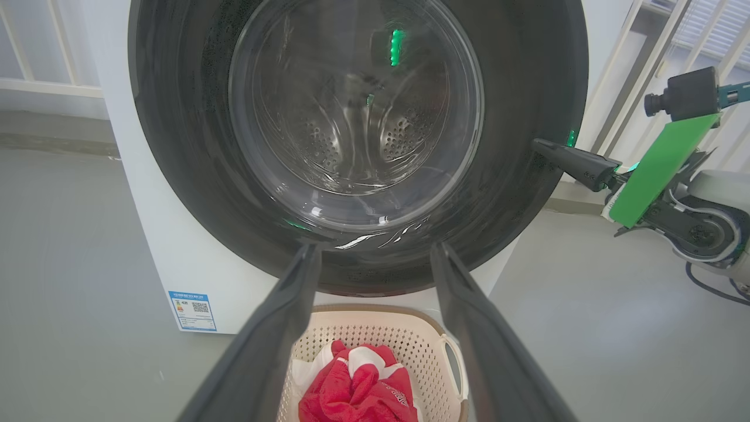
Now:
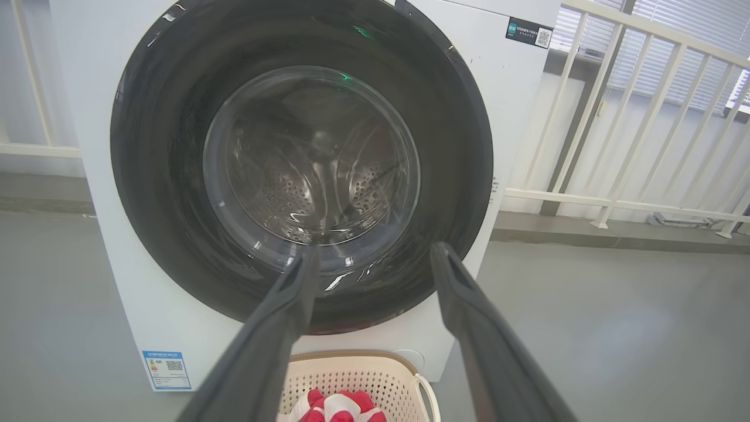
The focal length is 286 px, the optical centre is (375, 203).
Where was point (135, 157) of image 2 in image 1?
[151, 82]
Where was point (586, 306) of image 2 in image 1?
[617, 280]
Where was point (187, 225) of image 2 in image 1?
[210, 165]
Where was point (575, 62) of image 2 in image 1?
[640, 11]
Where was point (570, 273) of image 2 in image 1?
[603, 246]
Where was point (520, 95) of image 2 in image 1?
[606, 28]
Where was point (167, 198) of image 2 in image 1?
[189, 133]
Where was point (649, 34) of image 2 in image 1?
out of view
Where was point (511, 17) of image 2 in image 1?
out of view
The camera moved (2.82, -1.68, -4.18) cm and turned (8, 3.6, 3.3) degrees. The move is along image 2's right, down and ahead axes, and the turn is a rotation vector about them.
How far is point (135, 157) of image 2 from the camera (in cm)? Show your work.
In image 1: (151, 82)
Lens distortion: too large to triangulate
Estimated depth ≈ 31.2 cm
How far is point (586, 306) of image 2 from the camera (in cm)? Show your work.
In image 1: (617, 280)
Lens distortion: too large to triangulate
Estimated depth ≈ 95.0 cm
